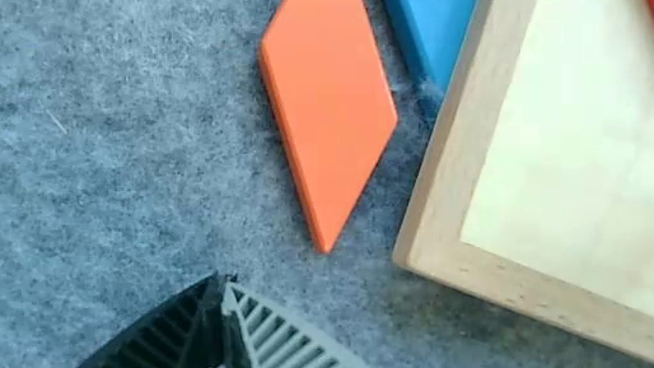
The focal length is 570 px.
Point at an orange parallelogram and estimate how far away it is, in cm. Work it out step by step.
Location: (322, 66)
Endpoints: (271, 102), (383, 68)
Apparent size = √((383 - 271)² + (102 - 68)²) = 117 px
Real size ≈ 2.6 cm
Distance from the camera = focal length · real size / apparent size = 570 · 2.6 / 117 = 12.7 cm
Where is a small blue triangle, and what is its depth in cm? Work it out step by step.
Location: (429, 5)
Endpoints: (396, 33), (474, 5)
Apparent size = √((474 - 396)² + (33 - 5)²) = 83 px
Real size ≈ 1.9 cm
Distance from the camera = focal length · real size / apparent size = 570 · 1.9 / 83 = 13.0 cm
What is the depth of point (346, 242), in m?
0.134
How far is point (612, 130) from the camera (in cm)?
13.6
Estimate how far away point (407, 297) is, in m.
0.136
